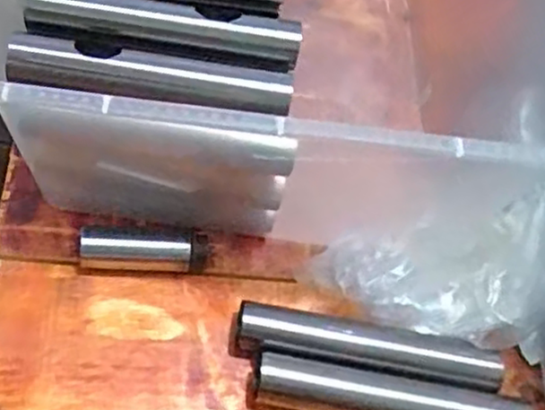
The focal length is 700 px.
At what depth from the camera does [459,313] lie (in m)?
0.423

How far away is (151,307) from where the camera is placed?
1.328 ft

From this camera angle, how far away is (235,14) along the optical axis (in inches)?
13.92

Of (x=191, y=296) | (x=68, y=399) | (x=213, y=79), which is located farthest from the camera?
(x=191, y=296)

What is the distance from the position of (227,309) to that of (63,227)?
112mm

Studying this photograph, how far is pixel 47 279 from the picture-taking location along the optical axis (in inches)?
15.75

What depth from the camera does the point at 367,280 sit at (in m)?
0.398

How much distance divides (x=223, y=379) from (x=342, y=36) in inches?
11.08

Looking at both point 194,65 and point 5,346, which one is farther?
point 5,346

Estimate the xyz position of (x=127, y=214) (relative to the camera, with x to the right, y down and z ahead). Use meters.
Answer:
(-0.089, 0.006, 0.421)

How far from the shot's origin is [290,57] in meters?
0.354

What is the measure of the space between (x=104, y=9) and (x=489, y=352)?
0.895ft

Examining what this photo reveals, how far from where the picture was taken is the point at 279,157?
1.182 feet

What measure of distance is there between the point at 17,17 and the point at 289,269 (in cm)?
21.6

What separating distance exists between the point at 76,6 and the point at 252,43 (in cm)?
9.2

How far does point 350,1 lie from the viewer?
565mm

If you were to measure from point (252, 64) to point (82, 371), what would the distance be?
18.9cm

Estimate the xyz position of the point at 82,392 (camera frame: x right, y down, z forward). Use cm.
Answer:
(-10.2, 10.1, 37.2)

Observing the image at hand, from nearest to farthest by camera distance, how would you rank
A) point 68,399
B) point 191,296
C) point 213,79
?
1. point 213,79
2. point 68,399
3. point 191,296

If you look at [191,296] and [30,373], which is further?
[191,296]

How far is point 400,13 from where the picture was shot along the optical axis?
56.7cm

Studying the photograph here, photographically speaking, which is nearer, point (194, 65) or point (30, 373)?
point (194, 65)

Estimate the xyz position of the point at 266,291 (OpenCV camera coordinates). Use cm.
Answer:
(-0.5, 5.1, 42.8)
